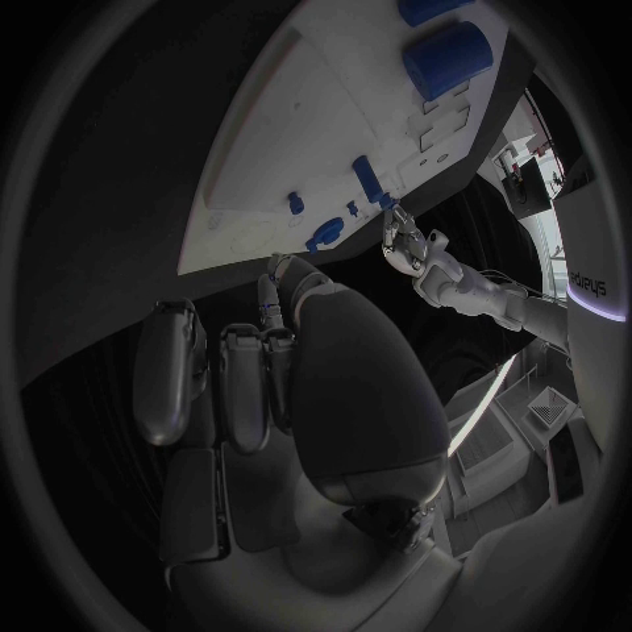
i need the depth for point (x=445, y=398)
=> Approximately 97.2 cm
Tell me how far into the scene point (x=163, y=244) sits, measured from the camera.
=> Approximately 12.9 cm
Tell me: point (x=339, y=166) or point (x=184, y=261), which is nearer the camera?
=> Point (x=339, y=166)
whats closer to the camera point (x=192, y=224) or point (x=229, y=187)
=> Point (x=229, y=187)
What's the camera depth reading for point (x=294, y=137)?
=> Approximately 9.3 cm
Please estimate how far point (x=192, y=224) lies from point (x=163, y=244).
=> Approximately 3.8 cm
